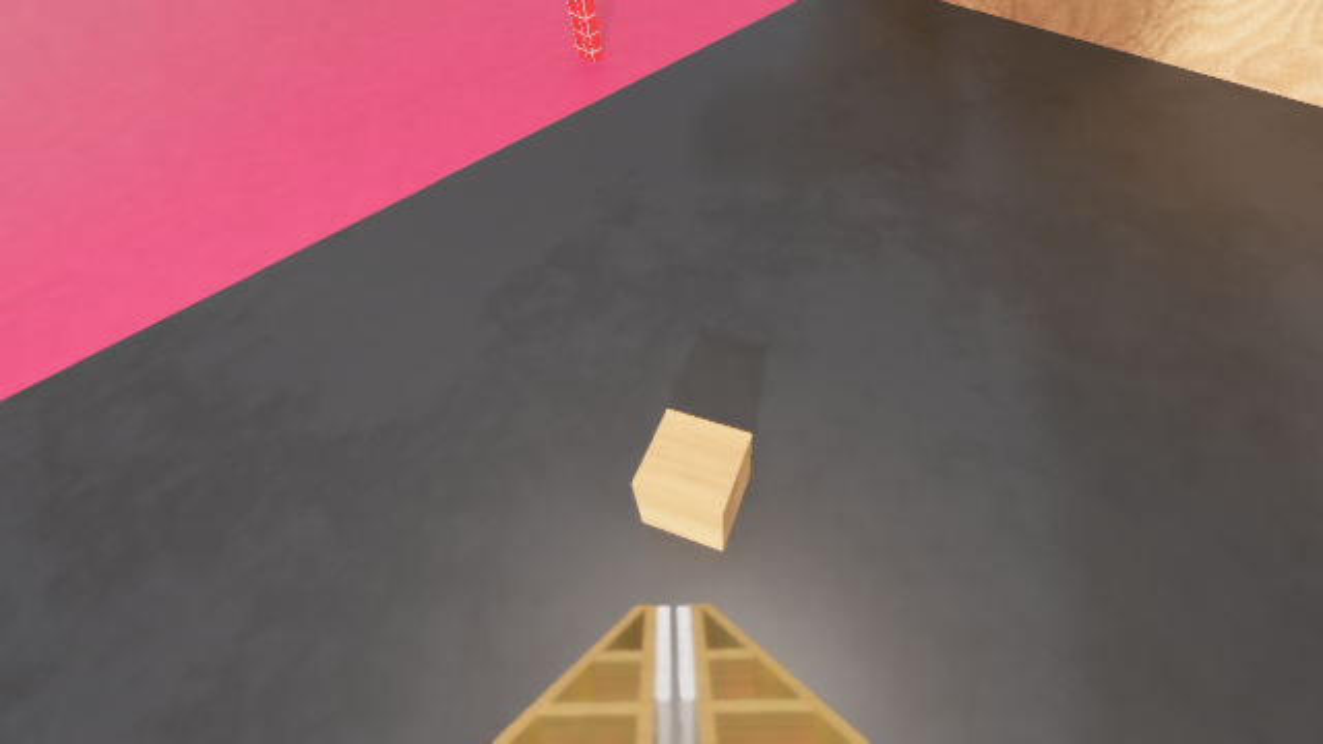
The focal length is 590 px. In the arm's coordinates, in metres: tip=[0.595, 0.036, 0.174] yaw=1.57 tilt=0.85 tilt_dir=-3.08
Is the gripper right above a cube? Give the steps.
Cube: at (693, 478)
Going straight down, the gripper lands at: (705, 738)
Error right in the picture ≈ 0.001 m
Error up in the picture ≈ 0.080 m
Picture right, in the arm's axes = (cos(yaw), sin(yaw)) = (cos(1.57), sin(1.57)) = (0.001, 1.000)
Picture up, in the arm's axes = (-sin(yaw), cos(yaw)) = (-1.000, 0.001)
Move = error right * picture right + error up * picture up = 0.001 * (0.001, 1.000) + 0.080 * (-1.000, 0.001) = (-0.080, 0.001) m
New position = tip + move = (0.595, 0.036) + (-0.080, 0.001) = (0.515, 0.037) m
Length of the move = sqrt((-0.080)^2 + 0.001^2) = 0.080 m
Lined up (within 0.02 m)? 0.080 >= 0.02, so no
